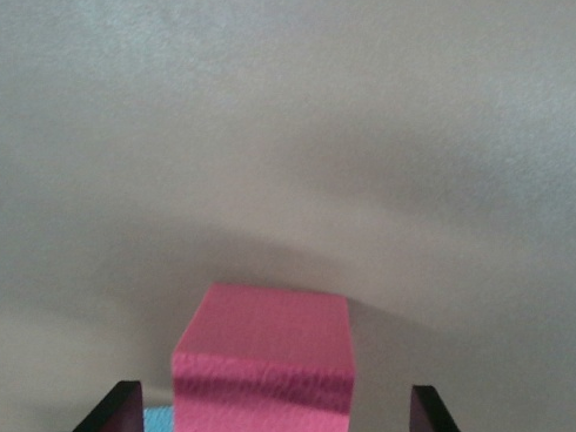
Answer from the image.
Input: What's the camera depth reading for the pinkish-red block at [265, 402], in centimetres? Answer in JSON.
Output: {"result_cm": 14.8}
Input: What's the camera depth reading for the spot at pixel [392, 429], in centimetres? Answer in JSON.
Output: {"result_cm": 21.4}
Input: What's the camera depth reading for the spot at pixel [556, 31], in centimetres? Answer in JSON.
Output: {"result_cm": 16.4}
